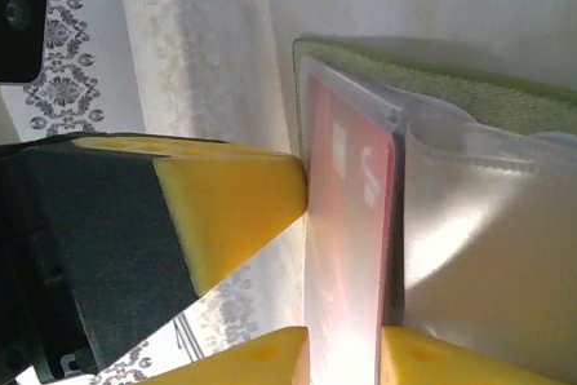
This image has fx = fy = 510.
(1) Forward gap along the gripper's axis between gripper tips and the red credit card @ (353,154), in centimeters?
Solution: Approximately 2.4 cm.
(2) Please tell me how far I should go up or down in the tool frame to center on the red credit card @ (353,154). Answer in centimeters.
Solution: Up: 2.9 cm.
